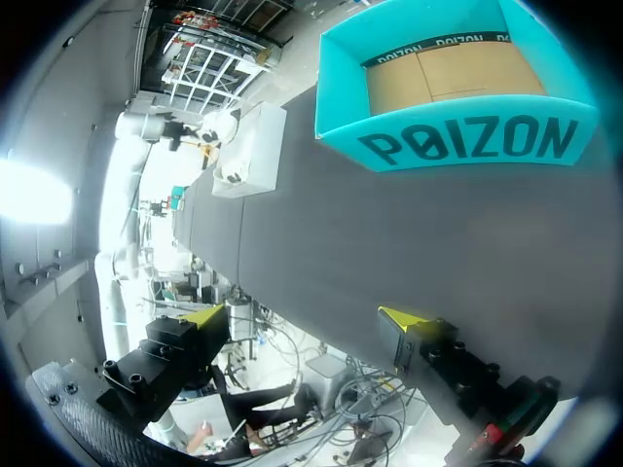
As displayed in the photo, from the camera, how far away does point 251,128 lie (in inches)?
25.64

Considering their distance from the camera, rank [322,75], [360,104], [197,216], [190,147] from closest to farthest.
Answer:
[322,75] < [360,104] < [197,216] < [190,147]

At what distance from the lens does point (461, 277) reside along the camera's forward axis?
0.768ft

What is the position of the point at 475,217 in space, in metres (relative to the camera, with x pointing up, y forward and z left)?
(0.027, 0.222, -0.249)

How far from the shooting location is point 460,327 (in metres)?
0.222

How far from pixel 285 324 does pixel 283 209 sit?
1.500 m

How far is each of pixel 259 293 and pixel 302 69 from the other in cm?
264.7

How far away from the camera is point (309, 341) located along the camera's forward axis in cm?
152.6

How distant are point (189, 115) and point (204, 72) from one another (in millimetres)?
1313

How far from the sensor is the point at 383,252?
34.3 cm

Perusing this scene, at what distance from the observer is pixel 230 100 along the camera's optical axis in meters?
3.738

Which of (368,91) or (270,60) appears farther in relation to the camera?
(270,60)

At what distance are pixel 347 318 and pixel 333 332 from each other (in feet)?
0.175

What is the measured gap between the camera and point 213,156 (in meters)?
4.250

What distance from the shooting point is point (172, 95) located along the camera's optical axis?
3.023 meters

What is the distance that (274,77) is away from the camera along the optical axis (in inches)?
98.97

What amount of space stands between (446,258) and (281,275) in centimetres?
42.3

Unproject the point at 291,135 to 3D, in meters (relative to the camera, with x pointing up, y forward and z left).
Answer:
(0.306, 0.576, 0.041)

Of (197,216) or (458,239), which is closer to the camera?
(458,239)

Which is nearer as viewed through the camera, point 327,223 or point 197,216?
point 327,223

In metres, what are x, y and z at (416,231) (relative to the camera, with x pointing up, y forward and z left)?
(0.008, 0.299, -0.180)

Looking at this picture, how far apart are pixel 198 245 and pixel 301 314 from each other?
1.229m

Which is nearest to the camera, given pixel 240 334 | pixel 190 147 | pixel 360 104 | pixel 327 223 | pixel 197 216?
pixel 360 104
